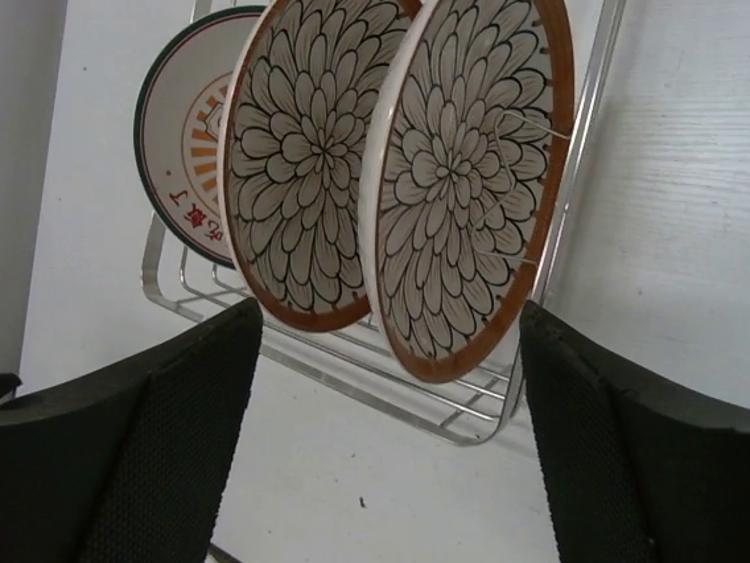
Which of the two, the rack at (468, 410) or the large plate at (458, 196), is farther from the gripper's fingertips right now?
Answer:
the rack
To reach the rack at (468, 410), which way would the small plate at (186, 83) need to slide across the image, right or left?
Answer:
right
The small plate at (186, 83) remains still. In the picture, must the large plate at (458, 196) travel down or up to get to it?
Answer:
up
Along the gripper's pointing axis, does a displacement of 0.08 metres leave the fingertips short of the plane level with the small plate at (186, 83)?
Answer:
yes
